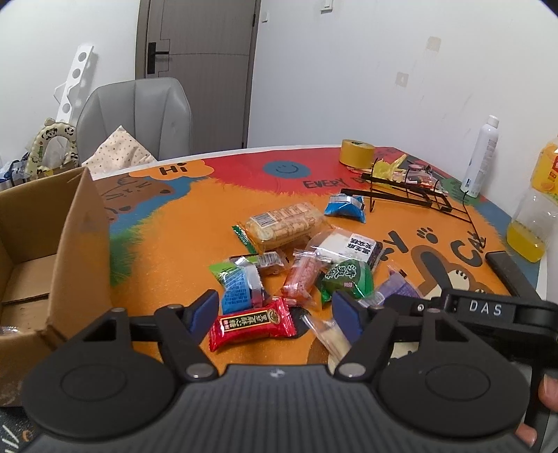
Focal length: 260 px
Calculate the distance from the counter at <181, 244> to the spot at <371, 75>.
About 39.6 in, straight-line.
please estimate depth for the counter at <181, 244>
Looks like 11.4 in.
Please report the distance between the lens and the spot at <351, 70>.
About 37.6 in.
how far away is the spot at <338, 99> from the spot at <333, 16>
Estimated: 18.1 in.
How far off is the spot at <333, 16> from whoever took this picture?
Approximately 35.9 in.
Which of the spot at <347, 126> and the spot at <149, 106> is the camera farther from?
That's the spot at <347, 126>.
